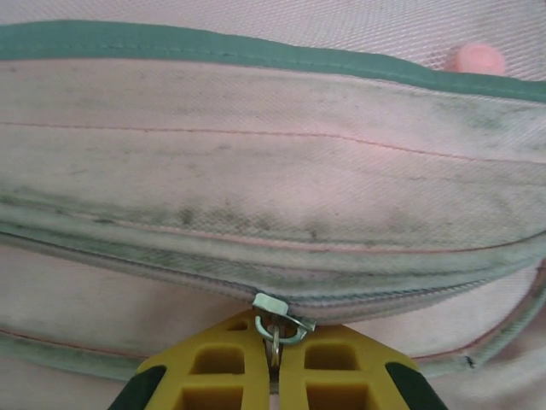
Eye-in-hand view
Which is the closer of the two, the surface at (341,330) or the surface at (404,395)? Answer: The surface at (404,395)
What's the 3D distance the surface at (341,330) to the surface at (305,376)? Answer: 18 millimeters
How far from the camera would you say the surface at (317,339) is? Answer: 73 millimeters
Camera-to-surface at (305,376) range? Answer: 60 millimeters
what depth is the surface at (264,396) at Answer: 55 millimeters
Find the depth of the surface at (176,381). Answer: 59 millimeters
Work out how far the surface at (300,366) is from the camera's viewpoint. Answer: 63 millimeters
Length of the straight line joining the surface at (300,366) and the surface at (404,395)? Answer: 19 millimeters
